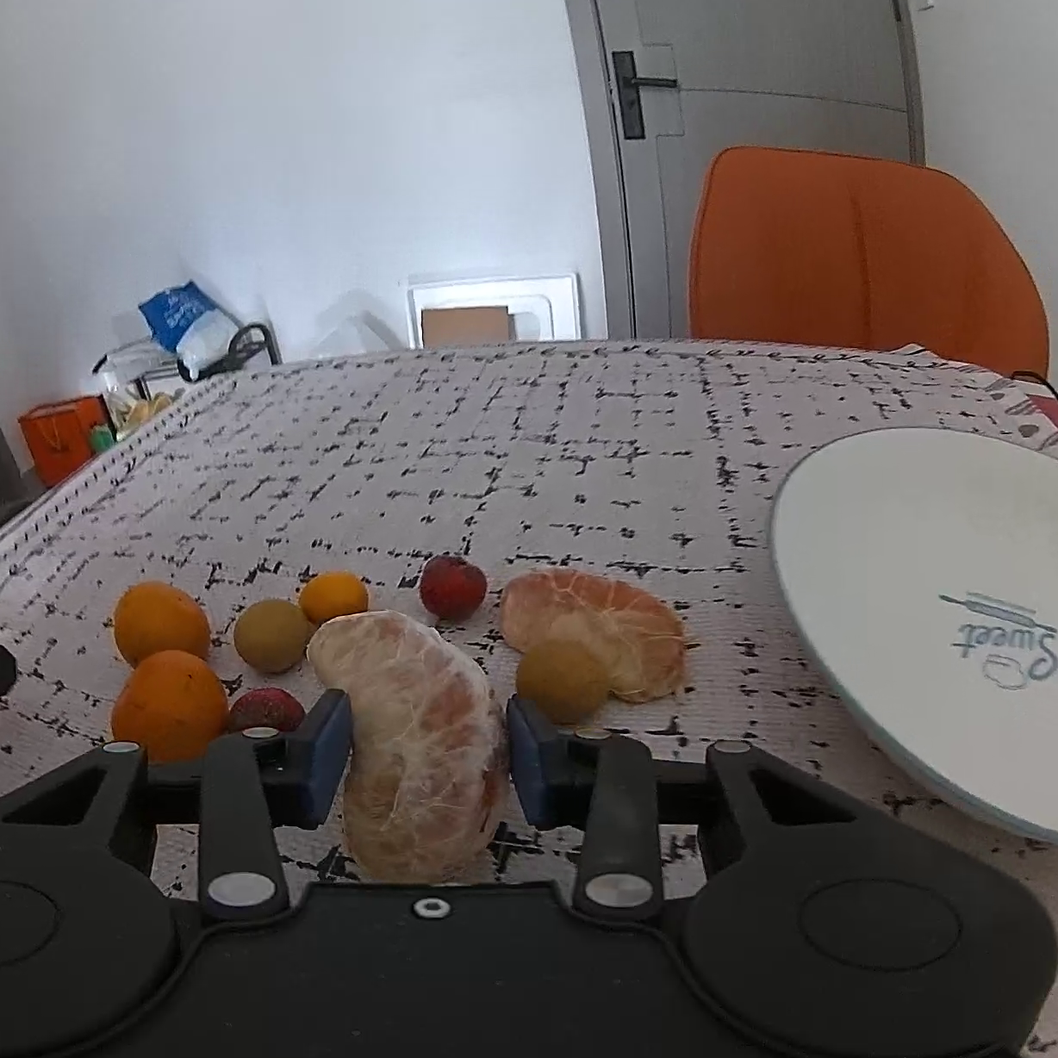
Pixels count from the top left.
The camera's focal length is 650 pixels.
Measured against the small red fruit near column 449, row 586, does the peeled segment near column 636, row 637 sit left or right in the frame? Answer in JSON.
=> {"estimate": "right"}
Is the small red fruit near column 449, row 586 less than 1 cm wide? Answer in JSON.
=> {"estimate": false}
Along the horizontal axis of the image, is the white plate near column 937, row 559 left or right of the peeled segment? Answer in JSON.
=> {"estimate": "right"}
